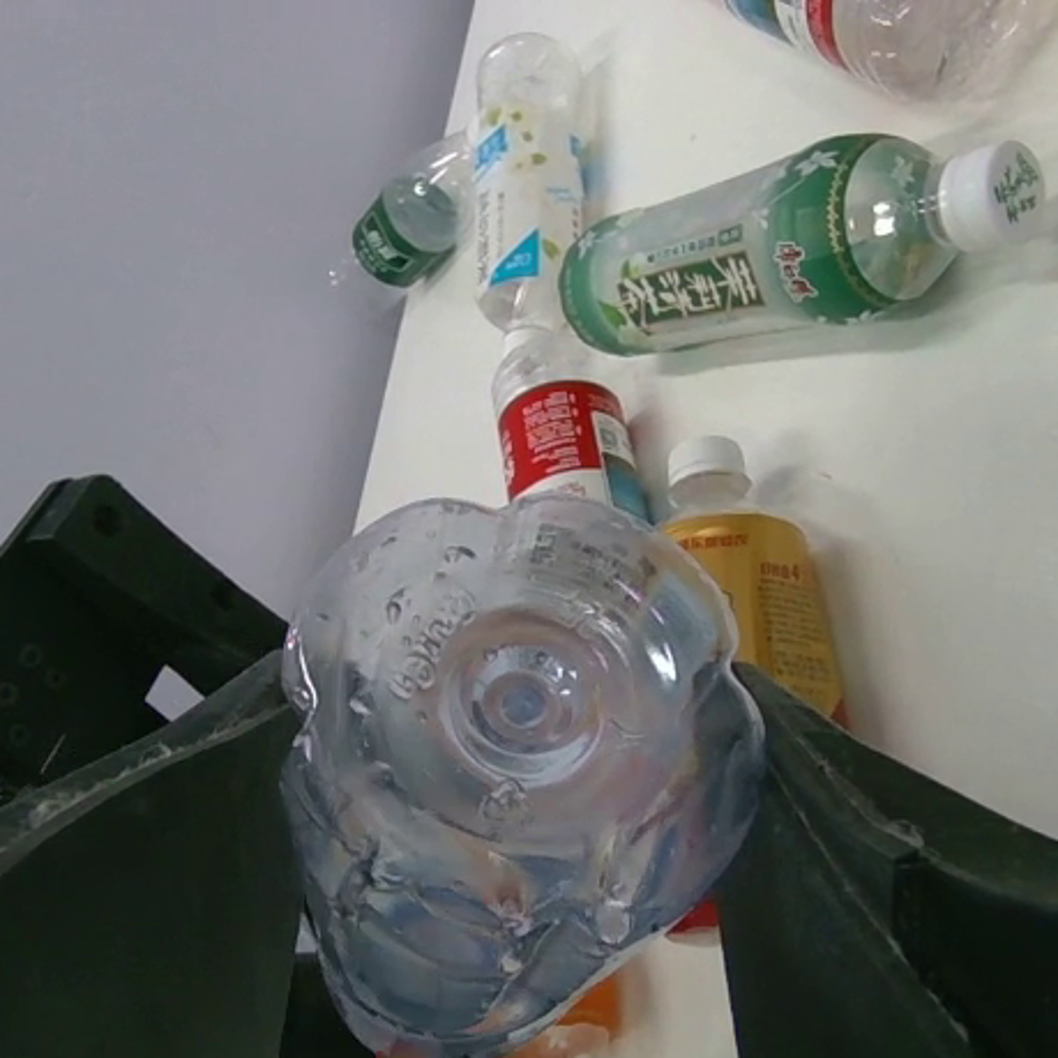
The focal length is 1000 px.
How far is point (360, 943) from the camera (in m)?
0.11
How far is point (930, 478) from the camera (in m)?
0.34
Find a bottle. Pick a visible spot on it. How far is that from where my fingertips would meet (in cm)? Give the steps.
Where the fingertips would meet: pixel (513, 670), depth ~ 14.9 cm
Bottle: pixel (819, 240), depth ~ 32.8 cm
Forward = object depth - fingertip depth = 32.8 - 14.9 = 17.9 cm
Right of the fingertips ~ 9.8 cm
Down from the fingertips ~ -12.0 cm
Total distance = sqrt(forward**2 + right**2 + down**2) = sqrt(17.9**2 + 9.8**2 + (-12.0)**2) = 23.7 cm
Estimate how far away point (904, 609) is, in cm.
34.2
